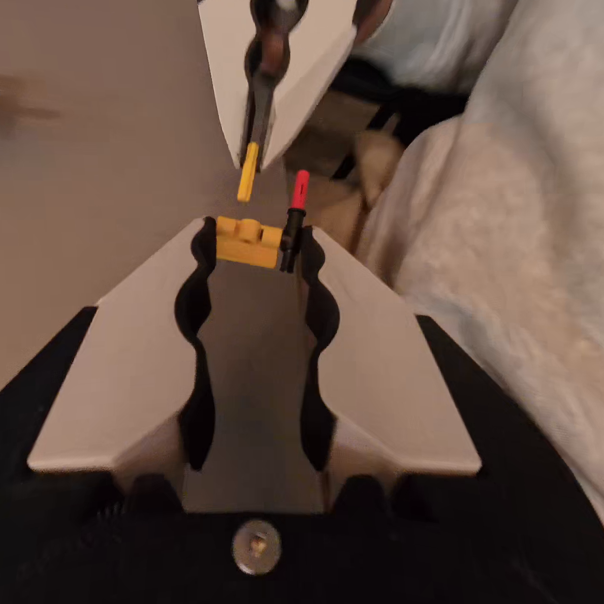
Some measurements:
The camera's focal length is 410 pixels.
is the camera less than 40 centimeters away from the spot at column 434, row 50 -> yep
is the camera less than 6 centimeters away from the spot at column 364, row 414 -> nope
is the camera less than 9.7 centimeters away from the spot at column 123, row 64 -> nope
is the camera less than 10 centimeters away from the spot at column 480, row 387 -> yep
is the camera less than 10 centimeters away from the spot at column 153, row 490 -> yep
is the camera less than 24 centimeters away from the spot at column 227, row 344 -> yep
